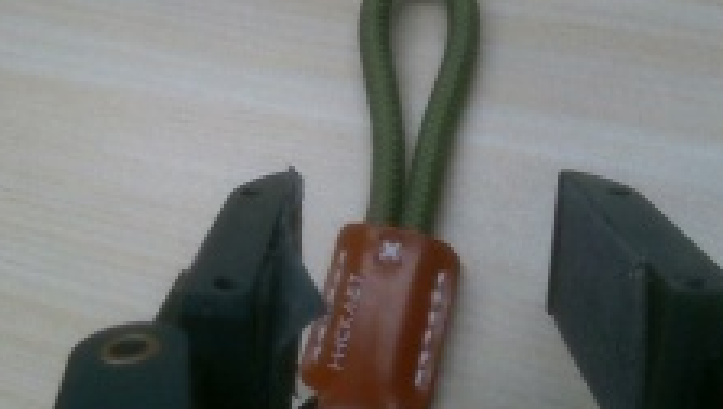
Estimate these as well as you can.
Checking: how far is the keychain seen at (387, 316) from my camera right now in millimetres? 133 mm
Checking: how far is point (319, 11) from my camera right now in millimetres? 169 mm
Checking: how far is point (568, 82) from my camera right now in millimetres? 150 mm
